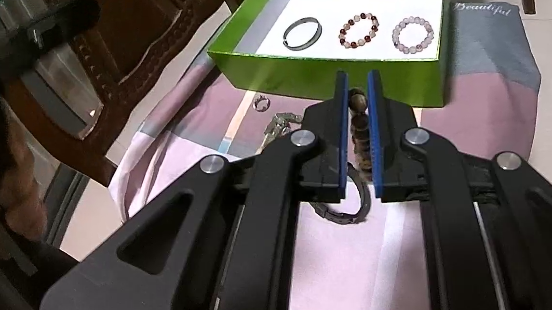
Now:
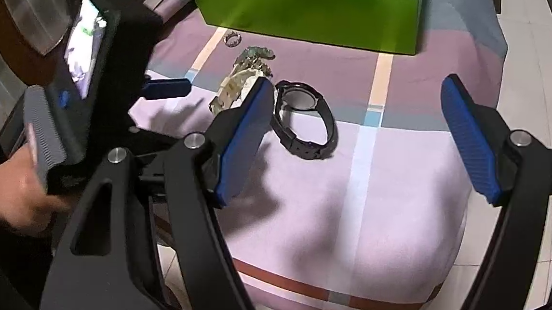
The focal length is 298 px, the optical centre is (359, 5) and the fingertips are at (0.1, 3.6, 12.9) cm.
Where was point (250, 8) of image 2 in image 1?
[273, 73]
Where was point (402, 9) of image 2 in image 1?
[426, 69]
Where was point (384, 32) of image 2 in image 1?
[410, 89]
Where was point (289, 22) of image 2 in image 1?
[315, 83]
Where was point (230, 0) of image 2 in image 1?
[252, 68]
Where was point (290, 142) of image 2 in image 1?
[324, 213]
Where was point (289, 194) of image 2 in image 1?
[328, 256]
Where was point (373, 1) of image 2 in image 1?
[392, 67]
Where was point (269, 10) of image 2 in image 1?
[293, 75]
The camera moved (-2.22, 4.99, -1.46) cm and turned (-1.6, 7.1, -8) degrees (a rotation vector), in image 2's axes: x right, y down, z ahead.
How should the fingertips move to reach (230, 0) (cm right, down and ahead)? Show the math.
In image 1: (252, 68)
Lens distortion: too large to triangulate
Depth by eye ≈ 31.8 cm
Right of the camera ≈ -14.8 cm
Down from the camera ≈ -0.5 cm
From the fingertips = (right, down, depth) - fingertips = (-14.8, -0.5, 31.8) - (0.1, 3.6, 12.9) = (-14.9, -4.1, 18.9) cm
If I closed now, would that point be between the fingertips? no
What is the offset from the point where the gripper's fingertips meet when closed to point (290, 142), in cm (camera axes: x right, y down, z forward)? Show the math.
In image 1: (324, 213)
Lens distortion: too large to triangulate
Depth by eye ≈ 21.1 cm
Right of the camera ≈ -5.4 cm
Down from the camera ≈ 10.8 cm
From the fingertips = (right, down, depth) - fingertips = (-5.4, 10.8, 21.1) - (0.1, 3.6, 12.9) = (-5.5, 7.2, 8.2) cm
If I closed now, would that point be between the fingertips? no
